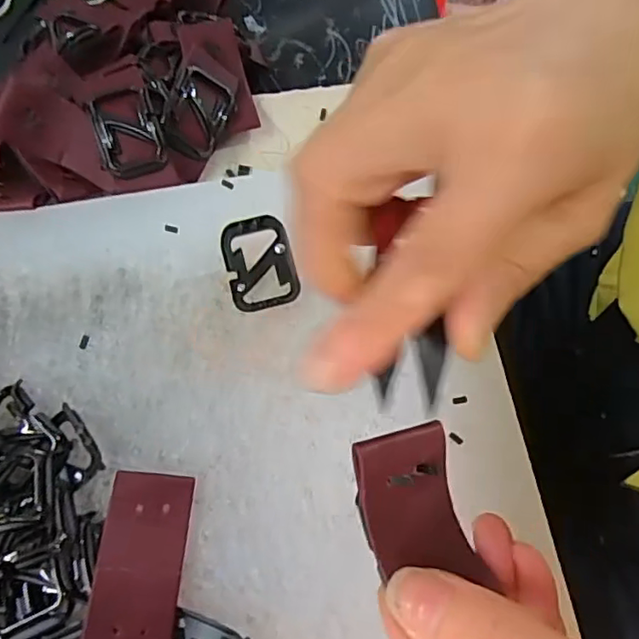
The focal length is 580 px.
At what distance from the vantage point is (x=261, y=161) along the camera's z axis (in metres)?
0.29

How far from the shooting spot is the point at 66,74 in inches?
11.21

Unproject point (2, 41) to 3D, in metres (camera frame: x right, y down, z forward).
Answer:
(-0.181, -0.159, 0.345)

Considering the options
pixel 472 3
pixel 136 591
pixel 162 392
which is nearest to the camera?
pixel 136 591

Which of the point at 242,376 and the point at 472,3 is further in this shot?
the point at 472,3

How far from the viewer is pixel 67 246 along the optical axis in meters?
0.25

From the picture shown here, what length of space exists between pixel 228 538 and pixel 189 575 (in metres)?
0.02

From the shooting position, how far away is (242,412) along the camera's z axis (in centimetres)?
22.3

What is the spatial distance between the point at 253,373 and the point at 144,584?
0.08 metres

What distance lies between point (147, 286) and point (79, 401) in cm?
5.2

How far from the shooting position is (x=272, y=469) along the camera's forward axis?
0.706 feet

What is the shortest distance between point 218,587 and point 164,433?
0.06 m

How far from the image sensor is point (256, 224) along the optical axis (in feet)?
0.79

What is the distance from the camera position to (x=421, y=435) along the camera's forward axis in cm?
15.7

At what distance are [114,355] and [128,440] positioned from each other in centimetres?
3.4

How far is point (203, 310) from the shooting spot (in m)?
0.24

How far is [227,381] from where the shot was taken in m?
0.23

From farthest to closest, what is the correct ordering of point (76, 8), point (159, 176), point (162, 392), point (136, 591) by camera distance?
point (76, 8) → point (159, 176) → point (162, 392) → point (136, 591)

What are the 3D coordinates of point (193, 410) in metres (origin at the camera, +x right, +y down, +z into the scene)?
(-0.048, 0.035, 0.224)

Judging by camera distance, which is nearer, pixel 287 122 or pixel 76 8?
pixel 287 122

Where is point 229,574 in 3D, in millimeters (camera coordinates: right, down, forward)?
(-31, 89, 202)

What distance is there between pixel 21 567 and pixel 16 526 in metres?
0.01

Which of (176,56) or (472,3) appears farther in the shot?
(472,3)
